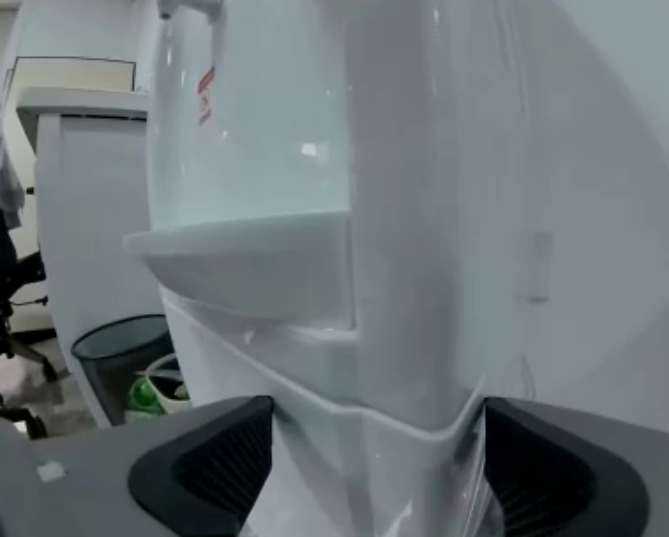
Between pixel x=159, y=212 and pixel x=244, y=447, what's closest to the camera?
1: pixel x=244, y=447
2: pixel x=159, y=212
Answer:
1: pixel x=244, y=447
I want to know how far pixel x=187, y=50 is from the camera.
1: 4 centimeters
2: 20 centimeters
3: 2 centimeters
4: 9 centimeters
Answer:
2: 20 centimeters
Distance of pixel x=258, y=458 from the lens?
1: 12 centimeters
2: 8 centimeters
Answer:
2: 8 centimeters
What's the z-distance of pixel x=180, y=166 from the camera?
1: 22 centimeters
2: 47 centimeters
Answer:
1: 22 centimeters
